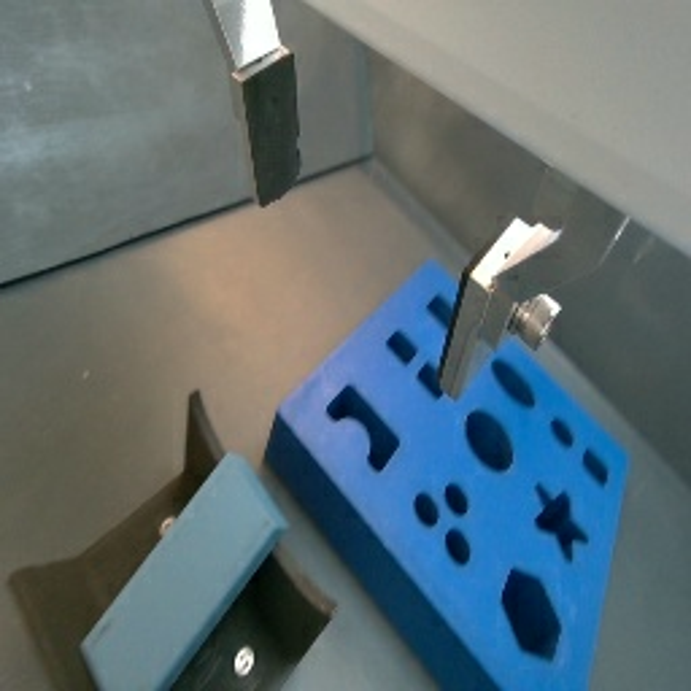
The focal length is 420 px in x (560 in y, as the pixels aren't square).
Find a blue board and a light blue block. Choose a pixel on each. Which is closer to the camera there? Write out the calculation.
Blue board: pixel (484, 524), depth ≈ 29.0 cm
Light blue block: pixel (168, 608), depth ≈ 20.4 cm
Compare the depths: 20.4 < 29.0
Closer: light blue block
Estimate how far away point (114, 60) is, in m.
0.366
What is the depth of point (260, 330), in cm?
38.1
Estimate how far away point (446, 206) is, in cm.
55.8
